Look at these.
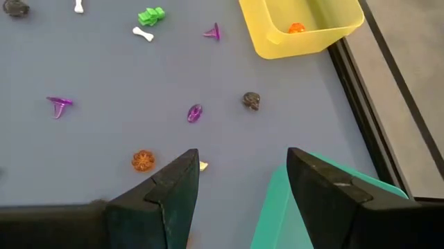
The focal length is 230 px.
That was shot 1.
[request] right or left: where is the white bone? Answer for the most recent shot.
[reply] Left
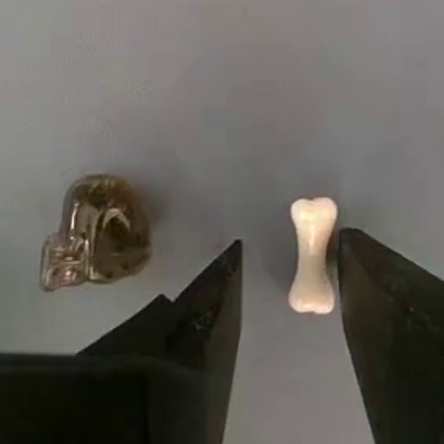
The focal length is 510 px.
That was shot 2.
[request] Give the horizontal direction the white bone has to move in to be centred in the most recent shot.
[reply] Left
